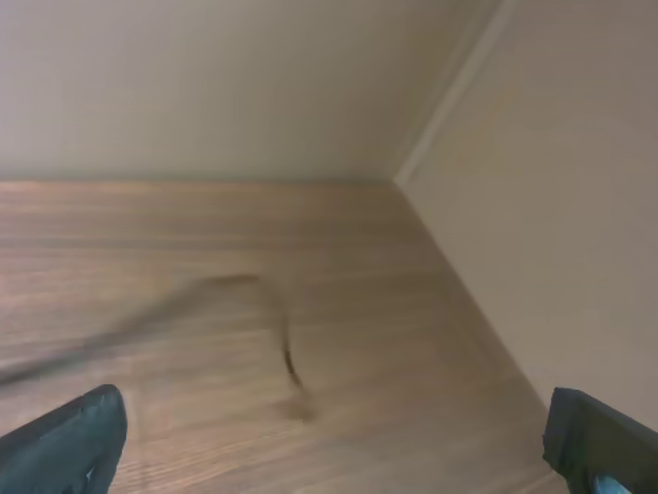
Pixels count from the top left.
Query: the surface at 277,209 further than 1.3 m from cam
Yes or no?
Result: No
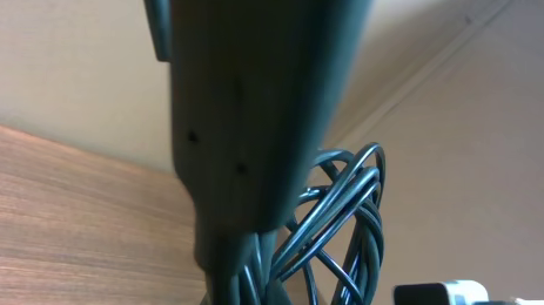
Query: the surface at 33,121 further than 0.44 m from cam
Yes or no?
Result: Yes
